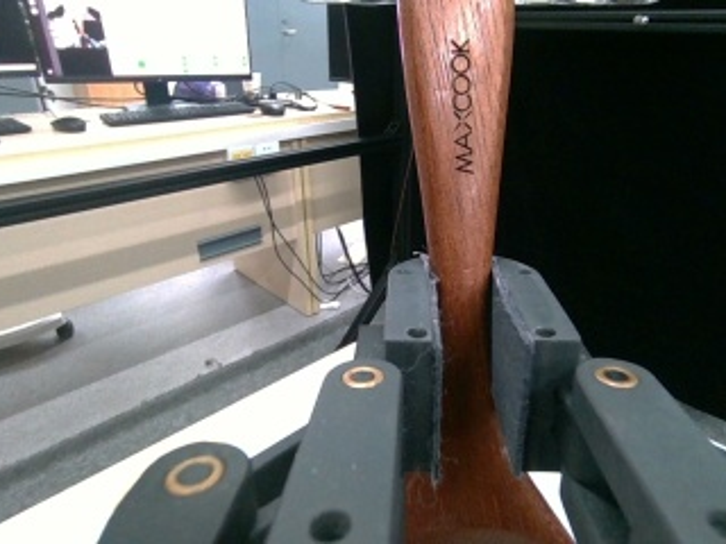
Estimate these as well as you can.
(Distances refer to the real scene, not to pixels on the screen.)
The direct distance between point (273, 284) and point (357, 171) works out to 0.57m.
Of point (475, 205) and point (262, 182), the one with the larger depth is point (262, 182).
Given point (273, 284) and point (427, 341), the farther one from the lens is point (273, 284).
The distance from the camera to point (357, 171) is 1.80m.
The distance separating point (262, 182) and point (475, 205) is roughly 1.55m.
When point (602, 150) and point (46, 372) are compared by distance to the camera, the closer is point (602, 150).
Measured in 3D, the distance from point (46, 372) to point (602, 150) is 1.72m.
